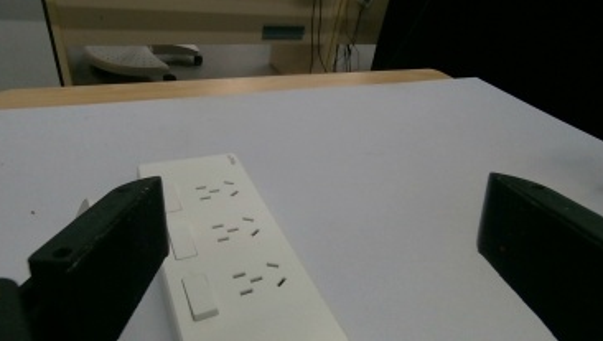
Work out how far the surface at (x=519, y=229) is from the camera's viewpoint. No need to be exact. Reply in plain English. -> I'd say 8 cm.
how far away is the surface at (x=369, y=98) from the camera in this shot
No need to be exact. Reply in plain English. -> The camera is 56 cm from the surface at (x=369, y=98).
Tell me the distance from the viewpoint to the surface at (x=343, y=252). No need to be exact. Reply in plain English. -> That's 29 cm.
Please tell me the depth of the surface at (x=33, y=135) as seen from the camera. No need to be exact. Reply in plain English. -> 33 cm, roughly.
